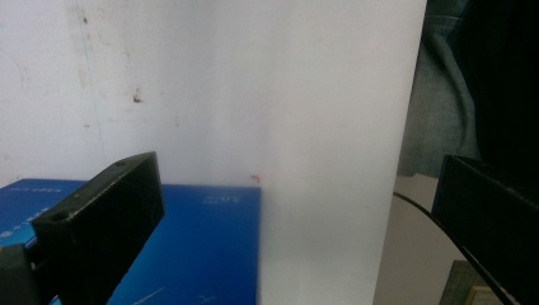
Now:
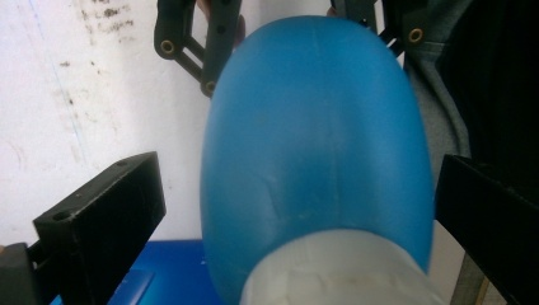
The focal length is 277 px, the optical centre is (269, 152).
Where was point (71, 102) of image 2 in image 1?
[86, 20]
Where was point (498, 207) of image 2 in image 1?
on the gripper
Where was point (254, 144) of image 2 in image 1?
moved
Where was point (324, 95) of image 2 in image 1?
moved
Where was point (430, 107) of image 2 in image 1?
[439, 81]
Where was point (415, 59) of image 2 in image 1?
[427, 33]
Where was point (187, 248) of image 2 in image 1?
[188, 190]
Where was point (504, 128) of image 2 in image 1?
[511, 100]
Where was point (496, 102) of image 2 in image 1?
[506, 73]
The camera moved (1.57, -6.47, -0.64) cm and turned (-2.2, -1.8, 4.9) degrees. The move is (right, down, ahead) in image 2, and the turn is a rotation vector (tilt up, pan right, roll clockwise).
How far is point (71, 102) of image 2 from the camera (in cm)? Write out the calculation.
Match in image 1: (86, 20)
Lens distortion: small
With the camera's turn undone = (86, 20) rotated by (2.2, 1.8, -4.9) degrees = (84, 25)
Disparity in y = 25 - 102 = -77 px
Pixels from centre = 25 - 152 = -127 px
Depth = (focal length * move down - pixels from centre * move ahead) / disparity = (277 * (-6.47) - (-127) * (-0.64)) / (-77) = (-1792.19 - 81.28) / (-77) = -1873.47 / (-77) = 24.3 cm
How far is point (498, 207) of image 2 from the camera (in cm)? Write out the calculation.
Match in image 1: it moves with the camera, so can't triangulate
Depth by eye: about 6.9 cm
